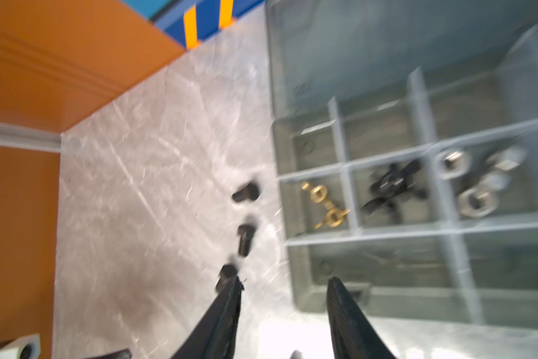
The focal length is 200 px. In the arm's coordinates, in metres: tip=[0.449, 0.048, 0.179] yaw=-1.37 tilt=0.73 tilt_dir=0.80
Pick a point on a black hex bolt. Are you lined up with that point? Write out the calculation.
Black hex bolt: at (230, 270)
Spot straight below the gripper: (333, 243)
Error right in the image ≈ -0.163 m
Error up in the image ≈ -0.059 m
Image right, in the arm's axes = (cos(yaw), sin(yaw)) = (cos(-1.37), sin(-1.37)) = (0.199, -0.980)
Image up, in the arm's axes = (-sin(yaw), cos(yaw)) = (0.980, 0.199)
Move = error right × image right + error up × image up = -0.163 × (0.199, -0.980) + (-0.059) × (0.980, 0.199) = (-0.090, 0.148) m
New position = tip + move = (0.449, 0.048) + (-0.090, 0.148) = (0.359, 0.196) m
Length of the move = √((-0.090)² + 0.148²) = 0.173 m
Lined up (within 0.02 m)? 0.173 ≥ 0.02, so no
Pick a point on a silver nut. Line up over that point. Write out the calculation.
Silver nut: at (454, 160)
Spot straight below the gripper: (333, 243)
Error right in the image ≈ 0.101 m
Error up in the image ≈ 0.069 m
Image right, in the arm's axes = (cos(yaw), sin(yaw)) = (cos(-1.37), sin(-1.37)) = (0.199, -0.980)
Image up, in the arm's axes = (-sin(yaw), cos(yaw)) = (0.980, 0.199)
Move = error right × image right + error up × image up = 0.101 × (0.199, -0.980) + 0.069 × (0.980, 0.199) = (0.088, -0.085) m
New position = tip + move = (0.449, 0.048) + (0.088, -0.085) = (0.537, -0.037) m
Length of the move = √(0.088² + (-0.085)²) = 0.122 m
Lined up already (within 0.02 m)? 0.122 ≥ 0.02, so no
